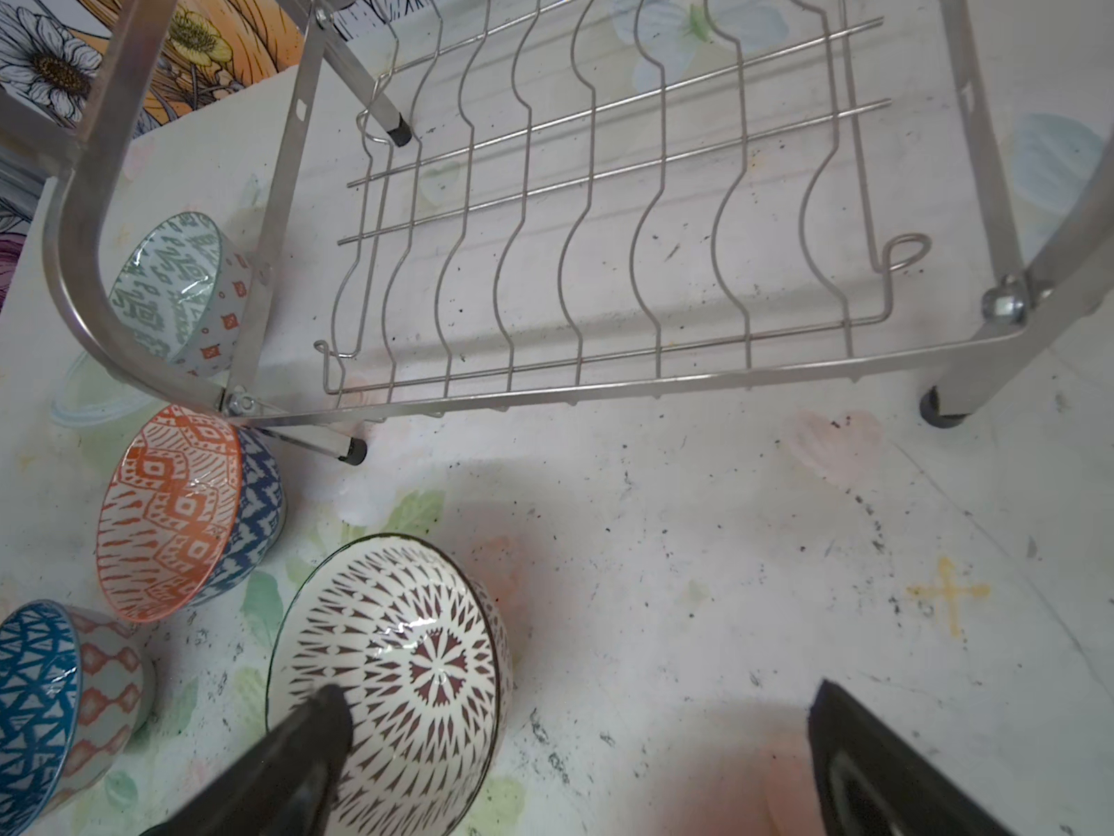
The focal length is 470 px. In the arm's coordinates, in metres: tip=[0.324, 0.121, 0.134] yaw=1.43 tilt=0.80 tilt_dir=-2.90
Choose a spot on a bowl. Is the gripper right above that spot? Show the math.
Bowl: pixel (393, 628)
Where the gripper would land: (673, 637)
Error right in the image ≈ -0.135 m
Error up in the image ≈ 0.002 m
Image right, in the arm's axes = (cos(yaw), sin(yaw)) = (cos(1.43), sin(1.43)) = (0.140, 0.990)
Image up, in the arm's axes = (-sin(yaw), cos(yaw)) = (-0.990, 0.140)
Move = error right × image right + error up × image up = -0.135 × (0.140, 0.990) + 0.002 × (-0.990, 0.140) = (-0.021, -0.133) m
Goal = tip + move = (0.324, 0.121) + (-0.021, -0.133) = (0.303, -0.012) m
Length of the move = √((-0.021)² + (-0.133)²) = 0.135 m
Lined up (within 0.02 m)? 0.135 ≥ 0.02, so no
